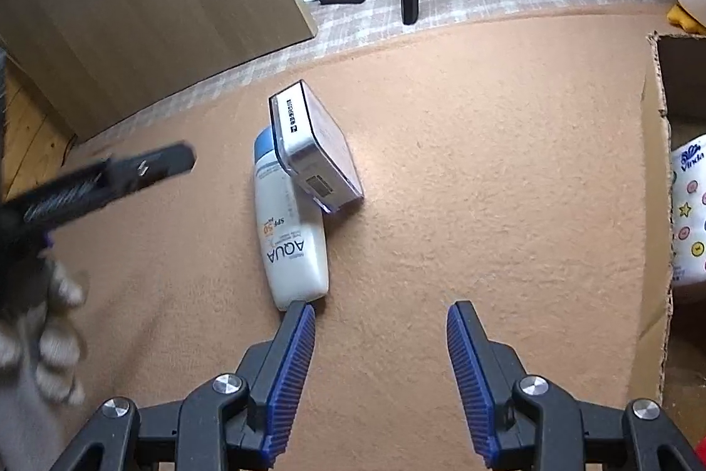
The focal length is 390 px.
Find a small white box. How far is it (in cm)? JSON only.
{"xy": [312, 148], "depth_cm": 21.6}
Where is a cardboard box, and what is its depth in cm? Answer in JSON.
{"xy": [702, 83], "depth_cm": 16.5}
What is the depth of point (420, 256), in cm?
23.0
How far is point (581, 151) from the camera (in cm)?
22.0
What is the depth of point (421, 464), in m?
0.172
